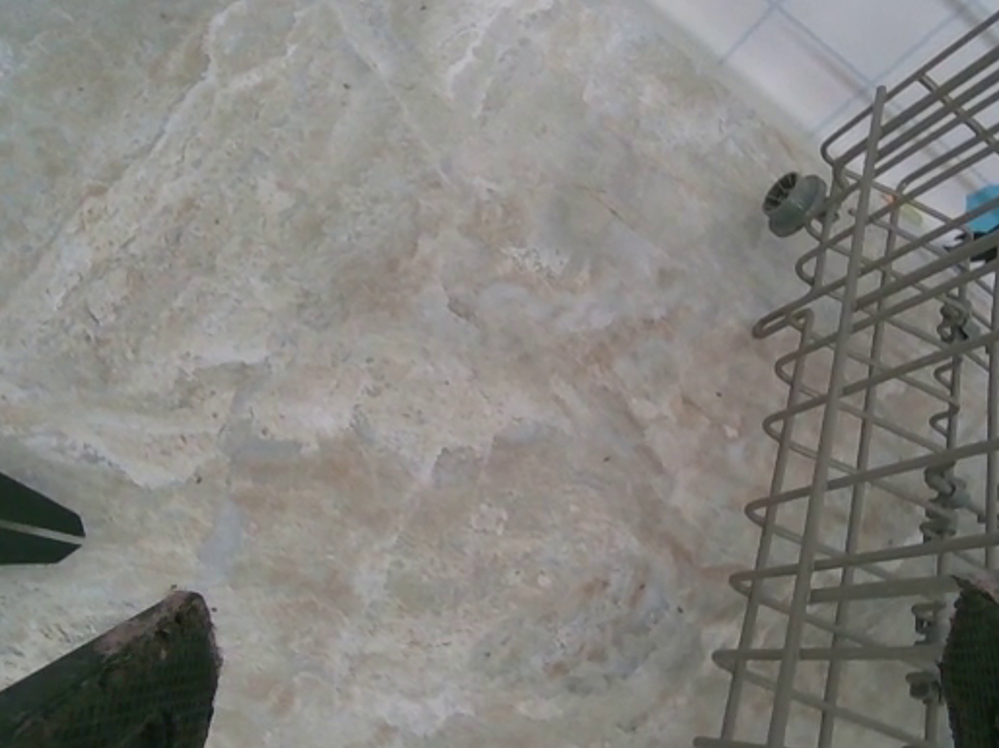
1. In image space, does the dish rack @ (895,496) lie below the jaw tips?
no
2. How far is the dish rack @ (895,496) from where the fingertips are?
34.5 cm
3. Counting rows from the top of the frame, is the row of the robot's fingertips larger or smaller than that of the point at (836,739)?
smaller
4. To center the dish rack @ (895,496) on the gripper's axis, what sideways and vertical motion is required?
right by 16.6 cm, down by 16.8 cm
